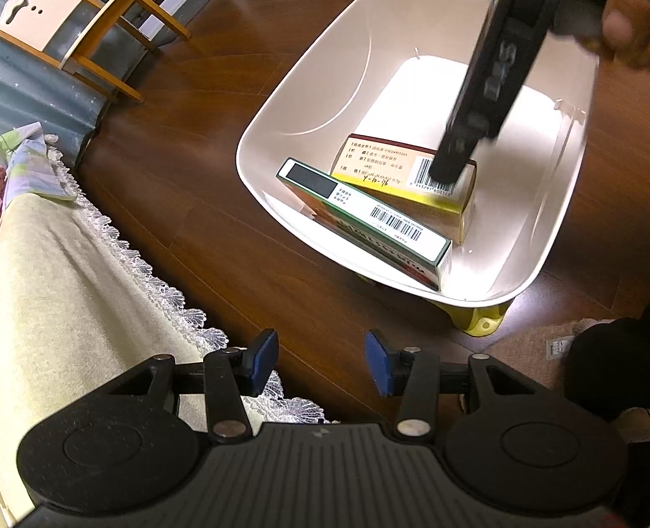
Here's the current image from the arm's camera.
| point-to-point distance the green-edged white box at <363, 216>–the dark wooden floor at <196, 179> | 62.4cm |
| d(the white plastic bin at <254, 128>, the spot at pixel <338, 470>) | 24.5cm |
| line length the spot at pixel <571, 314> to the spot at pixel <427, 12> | 41.0cm |
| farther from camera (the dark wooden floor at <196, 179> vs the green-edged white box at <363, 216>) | the dark wooden floor |
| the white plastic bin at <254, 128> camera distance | 23.4cm |
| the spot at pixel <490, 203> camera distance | 25.0cm |
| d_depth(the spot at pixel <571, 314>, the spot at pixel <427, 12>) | 7.5cm |
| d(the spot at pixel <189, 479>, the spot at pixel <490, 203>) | 28.5cm |
